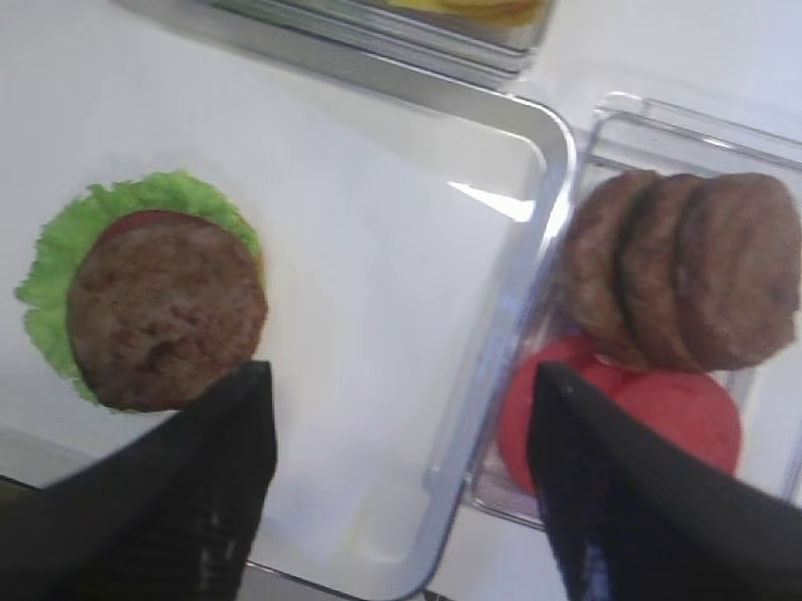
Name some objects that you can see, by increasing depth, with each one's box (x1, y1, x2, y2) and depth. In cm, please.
- brown burger patty: [675, 174, 802, 369]; 25.5 cm
- brown burger patty: [617, 174, 704, 372]; 25.5 cm
- brown burger patty: [563, 170, 659, 368]; 26.7 cm
- clear plastic container: [211, 0, 550, 88]; 27.4 cm
- brown burger patty: [68, 220, 267, 411]; 28.5 cm
- red tomato slice: [615, 372, 742, 475]; 28.9 cm
- red tomato slice: [497, 336, 609, 493]; 29.2 cm
- red tomato slice: [95, 209, 206, 244]; 29.5 cm
- green lettuce leaf: [15, 170, 261, 402]; 30.0 cm
- clear plastic container: [466, 94, 802, 527]; 31.9 cm
- white tray: [0, 0, 575, 600]; 32.1 cm

